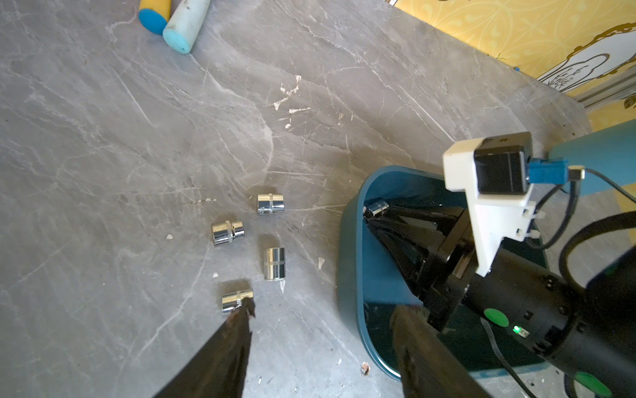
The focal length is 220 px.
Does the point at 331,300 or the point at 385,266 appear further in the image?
the point at 385,266

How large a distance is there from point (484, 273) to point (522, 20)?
54.1cm

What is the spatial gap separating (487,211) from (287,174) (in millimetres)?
176

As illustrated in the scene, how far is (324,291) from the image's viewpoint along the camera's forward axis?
222mm

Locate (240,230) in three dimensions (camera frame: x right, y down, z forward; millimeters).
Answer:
(-70, 31, 197)

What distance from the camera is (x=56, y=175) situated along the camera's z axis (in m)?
0.17

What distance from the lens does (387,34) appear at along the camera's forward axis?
0.37 metres

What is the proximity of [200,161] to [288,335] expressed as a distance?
0.569ft

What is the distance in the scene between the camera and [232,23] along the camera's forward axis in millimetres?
269

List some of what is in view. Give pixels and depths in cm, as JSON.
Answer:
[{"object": "table", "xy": [103, 138], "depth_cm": 19.2}]

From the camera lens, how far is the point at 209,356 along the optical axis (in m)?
0.07

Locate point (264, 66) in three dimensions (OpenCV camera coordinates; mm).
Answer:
(-67, -143, 268)

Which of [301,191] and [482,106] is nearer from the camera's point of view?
[301,191]

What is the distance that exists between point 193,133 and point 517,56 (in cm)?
68.6

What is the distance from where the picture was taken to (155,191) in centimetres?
19.5

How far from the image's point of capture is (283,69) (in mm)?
277

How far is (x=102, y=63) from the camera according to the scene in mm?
208
